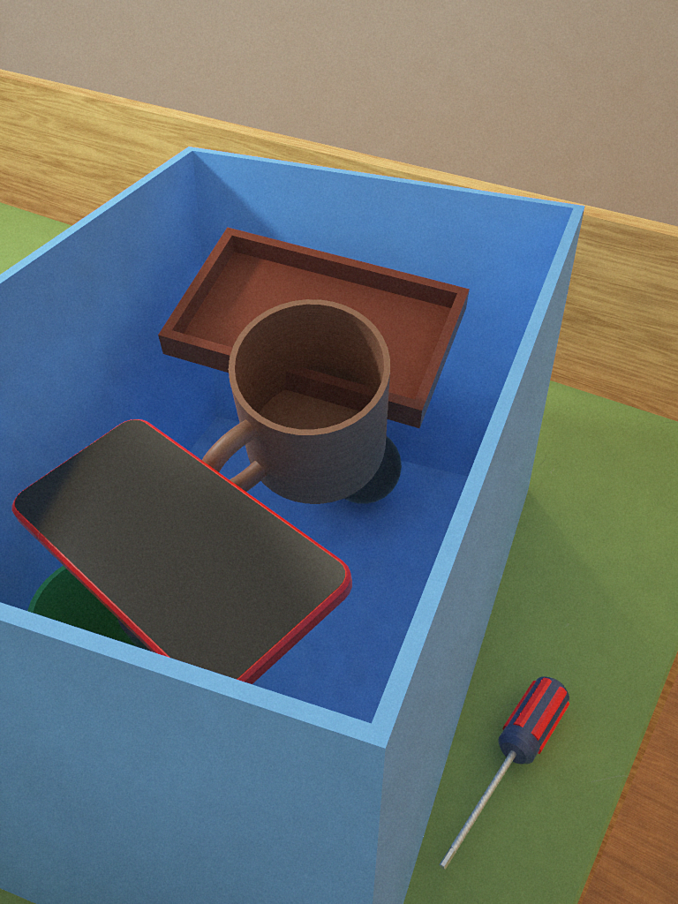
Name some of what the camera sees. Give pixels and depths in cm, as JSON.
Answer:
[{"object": "mug", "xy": [262, 386], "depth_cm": 46.8}, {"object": "screwdriver", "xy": [522, 739], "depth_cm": 45.3}]

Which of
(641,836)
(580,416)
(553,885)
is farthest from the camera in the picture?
(641,836)

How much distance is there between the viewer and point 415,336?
50.6 centimetres

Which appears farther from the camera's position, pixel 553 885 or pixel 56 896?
pixel 553 885

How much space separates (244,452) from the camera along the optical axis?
66.7 centimetres

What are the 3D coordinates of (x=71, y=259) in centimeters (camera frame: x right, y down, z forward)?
(-14.6, -10.5, 47.1)

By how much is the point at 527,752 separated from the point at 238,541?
0.21 meters

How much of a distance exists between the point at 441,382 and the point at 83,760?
383mm

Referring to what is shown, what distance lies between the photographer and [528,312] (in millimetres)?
551

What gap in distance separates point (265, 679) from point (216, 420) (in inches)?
10.15

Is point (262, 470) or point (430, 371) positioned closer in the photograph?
point (262, 470)

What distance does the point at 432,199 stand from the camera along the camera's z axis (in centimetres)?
52.9

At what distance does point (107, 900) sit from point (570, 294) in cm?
59.1

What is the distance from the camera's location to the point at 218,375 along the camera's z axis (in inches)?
26.61

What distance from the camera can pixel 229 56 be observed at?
2.35 metres

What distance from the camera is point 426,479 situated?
644mm

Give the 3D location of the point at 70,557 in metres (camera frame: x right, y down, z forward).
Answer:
(-0.114, 0.045, 0.366)

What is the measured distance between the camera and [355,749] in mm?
231
